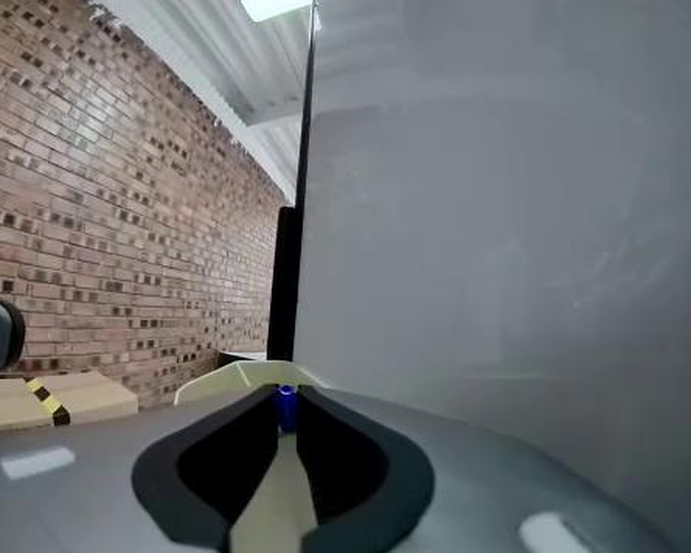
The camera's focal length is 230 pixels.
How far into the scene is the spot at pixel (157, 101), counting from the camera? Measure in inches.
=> 36 in.
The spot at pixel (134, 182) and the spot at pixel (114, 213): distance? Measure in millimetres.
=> 217 mm.
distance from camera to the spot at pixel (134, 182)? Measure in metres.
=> 0.86 m.
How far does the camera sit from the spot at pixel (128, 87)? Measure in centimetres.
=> 70 cm.
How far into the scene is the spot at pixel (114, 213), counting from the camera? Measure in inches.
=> 30 in.
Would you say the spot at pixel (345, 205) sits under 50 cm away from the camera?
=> Yes.
